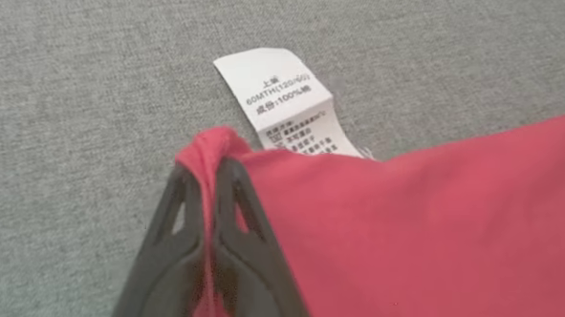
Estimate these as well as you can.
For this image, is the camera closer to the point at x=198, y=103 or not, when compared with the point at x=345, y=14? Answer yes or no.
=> yes
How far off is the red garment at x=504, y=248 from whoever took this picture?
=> 5.6 in
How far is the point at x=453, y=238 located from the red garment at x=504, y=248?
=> 0.6 in
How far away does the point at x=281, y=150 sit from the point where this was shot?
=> 5.4 in
